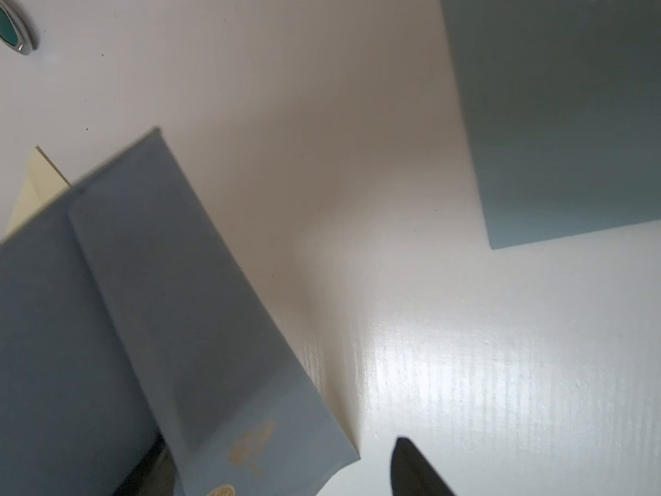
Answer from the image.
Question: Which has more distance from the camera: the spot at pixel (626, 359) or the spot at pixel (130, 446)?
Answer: the spot at pixel (626, 359)

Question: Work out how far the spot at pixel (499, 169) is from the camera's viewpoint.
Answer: approx. 180 mm

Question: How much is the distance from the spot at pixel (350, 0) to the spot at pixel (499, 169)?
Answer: approx. 106 mm

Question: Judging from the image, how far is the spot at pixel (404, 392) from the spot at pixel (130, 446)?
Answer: approx. 159 mm

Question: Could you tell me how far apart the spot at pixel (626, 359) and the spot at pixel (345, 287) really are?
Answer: approx. 126 mm

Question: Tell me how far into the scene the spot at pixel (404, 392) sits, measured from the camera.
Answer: approx. 207 mm

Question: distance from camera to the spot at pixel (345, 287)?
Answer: approx. 207 mm

